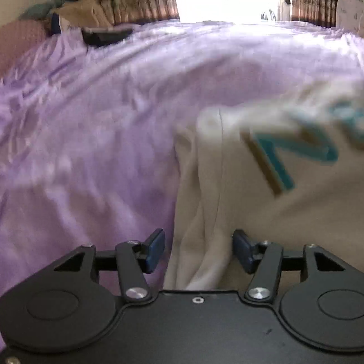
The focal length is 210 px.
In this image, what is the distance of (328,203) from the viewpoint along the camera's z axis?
4.90 inches

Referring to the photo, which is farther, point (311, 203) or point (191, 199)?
point (191, 199)

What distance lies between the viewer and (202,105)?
29.7cm

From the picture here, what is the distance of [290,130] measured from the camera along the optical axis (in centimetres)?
16.4

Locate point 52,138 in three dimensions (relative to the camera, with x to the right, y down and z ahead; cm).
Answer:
(-22.7, -7.4, 31.1)

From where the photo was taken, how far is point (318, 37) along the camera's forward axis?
2.252 feet

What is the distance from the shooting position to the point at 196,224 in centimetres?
15.7

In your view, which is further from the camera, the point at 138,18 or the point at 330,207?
the point at 138,18

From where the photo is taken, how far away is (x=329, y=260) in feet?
0.229

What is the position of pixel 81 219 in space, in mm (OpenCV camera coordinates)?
(-100, 36, 190)

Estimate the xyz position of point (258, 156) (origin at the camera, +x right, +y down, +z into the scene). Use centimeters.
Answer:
(6.0, -2.0, 15.8)

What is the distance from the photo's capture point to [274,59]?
15.74 inches

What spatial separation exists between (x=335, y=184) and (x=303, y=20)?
6.474 feet

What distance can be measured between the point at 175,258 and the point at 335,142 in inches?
6.48

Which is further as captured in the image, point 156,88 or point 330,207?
point 156,88

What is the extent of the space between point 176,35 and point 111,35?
427 mm

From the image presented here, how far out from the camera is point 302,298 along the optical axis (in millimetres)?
50

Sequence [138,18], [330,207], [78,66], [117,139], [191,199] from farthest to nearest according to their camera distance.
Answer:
[138,18], [78,66], [117,139], [191,199], [330,207]

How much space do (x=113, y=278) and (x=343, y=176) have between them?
0.193 m

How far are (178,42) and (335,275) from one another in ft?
2.422

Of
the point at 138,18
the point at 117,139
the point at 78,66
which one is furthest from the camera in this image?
the point at 138,18

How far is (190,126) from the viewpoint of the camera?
0.260 metres

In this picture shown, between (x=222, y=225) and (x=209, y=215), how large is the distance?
1.3 centimetres
